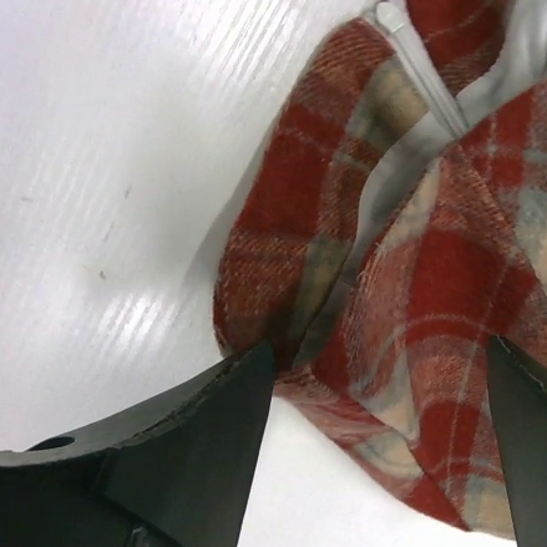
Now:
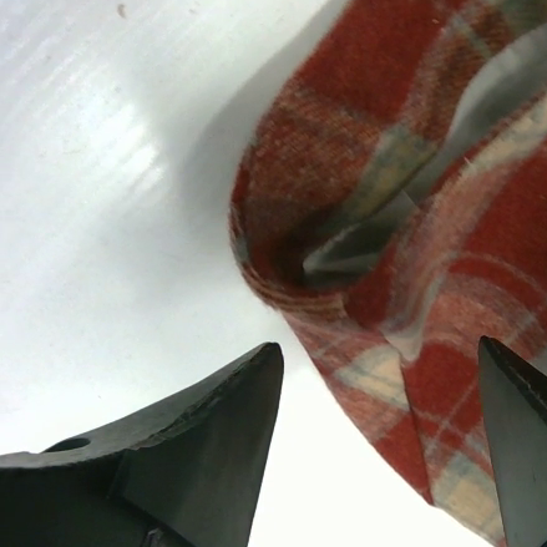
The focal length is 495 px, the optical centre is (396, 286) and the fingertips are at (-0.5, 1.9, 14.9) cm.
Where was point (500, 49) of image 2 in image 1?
[375, 163]
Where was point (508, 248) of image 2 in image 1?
[437, 303]
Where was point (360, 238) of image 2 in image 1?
[321, 330]
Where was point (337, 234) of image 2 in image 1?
[305, 335]
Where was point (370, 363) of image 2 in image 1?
[380, 445]
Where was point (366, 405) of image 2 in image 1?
[388, 481]
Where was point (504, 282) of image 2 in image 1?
[444, 329]
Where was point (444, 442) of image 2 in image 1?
[456, 474]
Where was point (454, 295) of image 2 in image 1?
[417, 364]
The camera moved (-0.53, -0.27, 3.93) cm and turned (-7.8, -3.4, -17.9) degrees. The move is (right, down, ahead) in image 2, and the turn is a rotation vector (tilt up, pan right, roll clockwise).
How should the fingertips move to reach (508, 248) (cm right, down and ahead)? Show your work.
In image 1: (437, 303)
Lens distortion: small
Corrected for the turn = (437, 303) rotated by (7.8, 3.4, 17.9) degrees = (470, 253)
Parallax in x = 470 - 508 = -38 px
Pixels from centre = 470 - 396 = 74 px
Depth = (focal length × move right - pixels from centre × move ahead) / parallax = (495 × (-0.53) - 74 × 3.93) / (-38) = (-262.35 - 290.82) / (-38) = -553.17 / (-38) = 14.6 cm
Right of the camera = (x - centre x) × depth / focal length = (508 - 396) × 14.6 / 495 = 3.3 cm
Down from the camera = (y - centre y) × depth / focal length = (248 - 286) × 14.6 / 495 = -1.1 cm
Offset = (right, down, depth) - fingertips = (3.3, -1.1, 14.6) - (-0.5, 1.9, 14.9) = (3.8, -3.0, -0.3) cm
Would the fingertips close on that exact spot? no
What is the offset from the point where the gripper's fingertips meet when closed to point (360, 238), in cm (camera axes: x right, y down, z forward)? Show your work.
In image 1: (321, 330)
Lens distortion: small
Corrected for the turn = (321, 330) rotated by (7.8, 3.4, 17.9) degrees = (351, 243)
Parallax in x = 351 - 360 = -9 px, too small to triangulate
Depth by eye ≈ 15.3 cm
Right of the camera = (x - centre x) × depth / focal length = (360 - 396) × 15.3 / 495 = -1.1 cm
Down from the camera = (y - centre y) × depth / focal length = (238 - 286) × 15.3 / 495 = -1.5 cm
Offset = (right, down, depth) - fingertips = (-1.1, -1.5, 15.3) - (-0.5, 1.9, 14.9) = (-0.6, -3.4, 0.4) cm
Would the fingertips close on that exact spot? no
